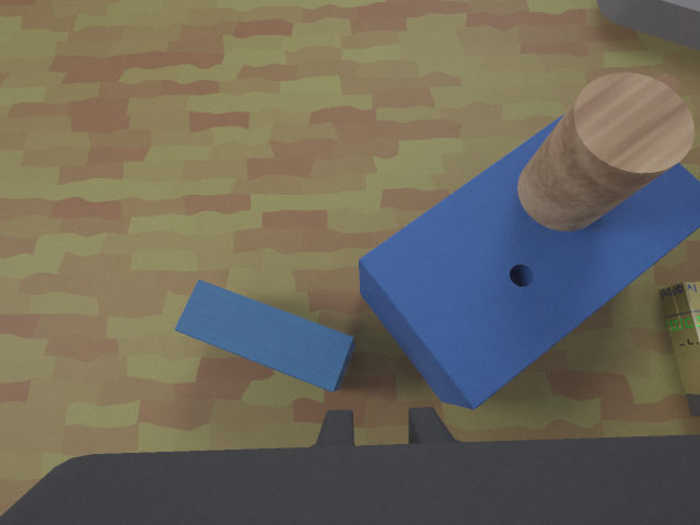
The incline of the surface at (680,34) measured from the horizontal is 90 degrees.
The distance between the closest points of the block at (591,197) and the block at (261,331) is 0.7 inches.
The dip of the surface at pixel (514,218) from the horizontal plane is 0 degrees.
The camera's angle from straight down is 16 degrees.
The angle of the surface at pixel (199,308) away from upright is 90 degrees.
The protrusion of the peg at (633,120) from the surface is 1.7 inches.
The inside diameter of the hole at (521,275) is 0.3 inches.
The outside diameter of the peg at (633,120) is 1.2 inches.
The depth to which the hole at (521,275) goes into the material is 0.6 inches.
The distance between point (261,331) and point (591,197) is 4.8 inches.
